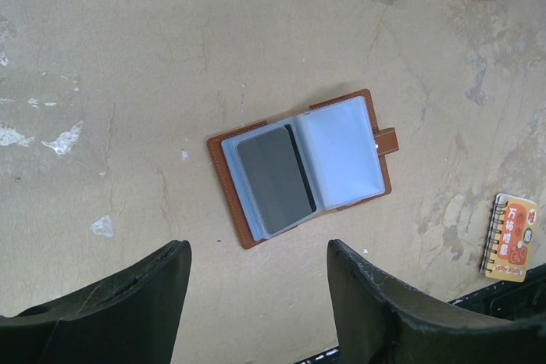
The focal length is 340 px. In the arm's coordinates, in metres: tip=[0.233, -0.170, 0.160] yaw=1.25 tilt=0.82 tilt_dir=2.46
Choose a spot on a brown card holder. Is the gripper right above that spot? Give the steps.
Brown card holder: at (383, 136)
Going straight down, the gripper lands at: (202, 207)
Gap right in the image: about 0.159 m
Gap up in the image: about 0.062 m
Image right, in the arm's axes = (cos(yaw), sin(yaw)) = (cos(1.25), sin(1.25)) = (0.315, 0.949)
Image up, in the arm's axes = (-sin(yaw), cos(yaw)) = (-0.949, 0.315)
Move = gap right * image right + gap up * image up = 0.159 * (0.315, 0.949) + 0.062 * (-0.949, 0.315) = (-0.009, 0.170) m
Goal = tip + move = (0.233, -0.170) + (-0.009, 0.170) = (0.224, 0.000) m
Length of the move = sqrt((-0.009)^2 + 0.170^2) = 0.170 m
Lined up (within 0.02 m)? 0.170 >= 0.02, so no
